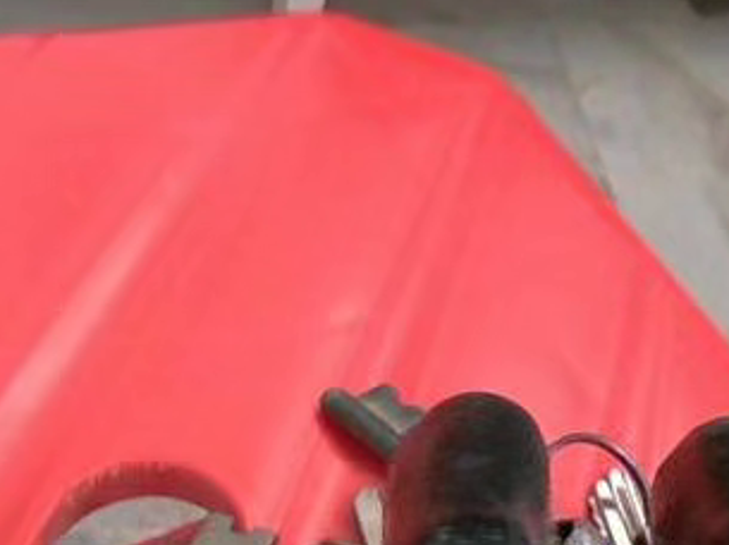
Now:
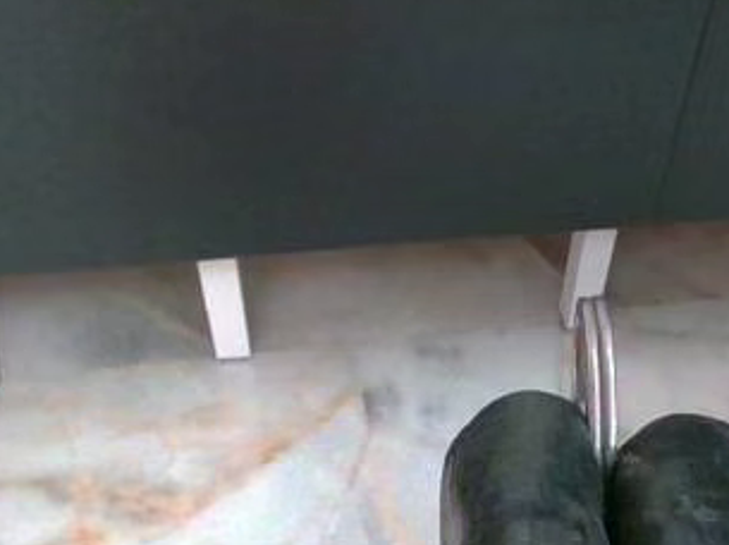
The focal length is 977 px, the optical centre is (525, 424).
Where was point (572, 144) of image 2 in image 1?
out of view
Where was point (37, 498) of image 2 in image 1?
out of view
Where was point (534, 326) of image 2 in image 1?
hidden
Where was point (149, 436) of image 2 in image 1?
out of view
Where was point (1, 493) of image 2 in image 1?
out of view
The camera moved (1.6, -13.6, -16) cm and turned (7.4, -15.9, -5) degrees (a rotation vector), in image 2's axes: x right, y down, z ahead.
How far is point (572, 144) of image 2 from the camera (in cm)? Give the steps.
Same point in image 1: out of view, so can't triangulate
Estimated depth ≈ 87.1 cm
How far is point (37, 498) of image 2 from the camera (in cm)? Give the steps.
Same point in image 1: out of view, so can't triangulate
Estimated depth ≈ 94.4 cm
